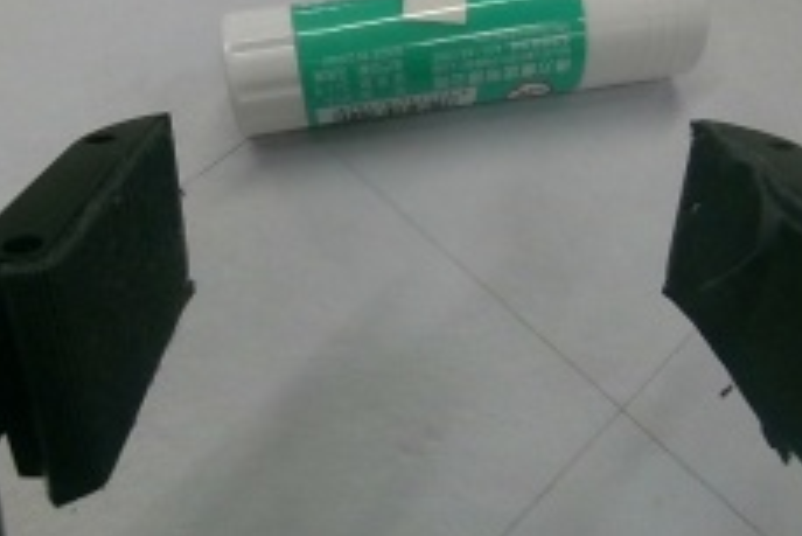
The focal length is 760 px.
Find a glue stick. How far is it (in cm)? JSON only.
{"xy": [597, 22], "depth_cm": 15.0}
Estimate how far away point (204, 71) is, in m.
0.17
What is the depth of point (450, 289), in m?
0.15
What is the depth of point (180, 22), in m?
0.18
